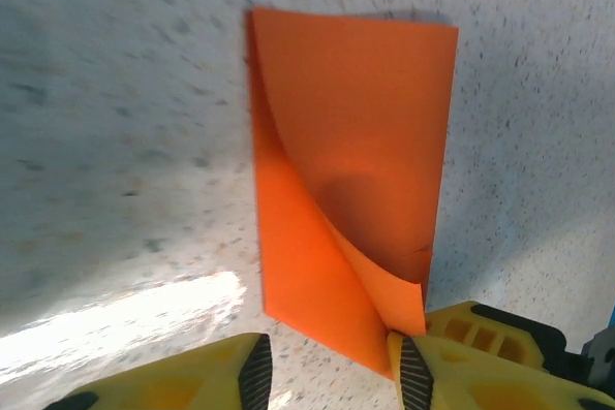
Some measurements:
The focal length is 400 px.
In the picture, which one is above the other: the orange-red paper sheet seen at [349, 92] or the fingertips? The orange-red paper sheet seen at [349, 92].
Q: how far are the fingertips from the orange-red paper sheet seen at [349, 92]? Roughly 3.4 inches.
